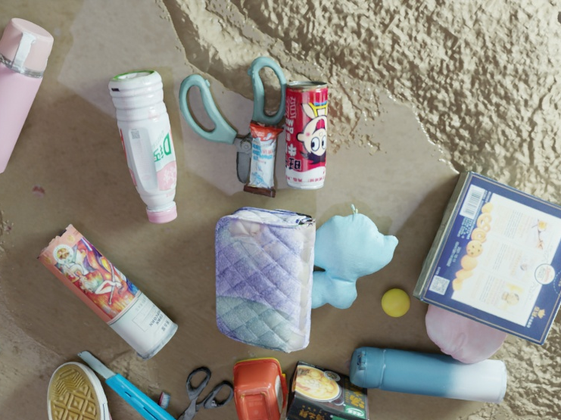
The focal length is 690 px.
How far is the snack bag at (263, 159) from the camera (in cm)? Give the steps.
Opposite edges: (266, 125), (259, 195)
True size across the view: about 9.2 cm
Size in pixels = sqrt((266 - 259)^2 + (195 - 125)^2) = 70 px
Distance from the camera = focal length * true size / size in pixels = 690 * 9.2 / 70 = 90.7 cm
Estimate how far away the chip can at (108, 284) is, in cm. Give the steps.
Opposite edges: (52, 239), (164, 346)
True size across the view: about 22.4 cm
Size in pixels = sqrt((164 - 52)^2 + (346 - 239)^2) = 155 px
Distance from the camera = focal length * true size / size in pixels = 690 * 22.4 / 155 = 99.7 cm
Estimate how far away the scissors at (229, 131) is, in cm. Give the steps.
Opposite edges: (248, 67), (248, 178)
True size across the view: about 14.6 cm
Size in pixels = 178 - 67 = 111 px
Distance from the camera = focal length * true size / size in pixels = 690 * 14.6 / 111 = 90.8 cm
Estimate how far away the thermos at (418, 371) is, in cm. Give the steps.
Opposite edges: (349, 365), (507, 383)
True size across the view: about 23.2 cm
Size in pixels = sqrt((507 - 349)^2 + (383 - 365)^2) = 159 px
Distance from the camera = focal length * true size / size in pixels = 690 * 23.2 / 159 = 100.7 cm
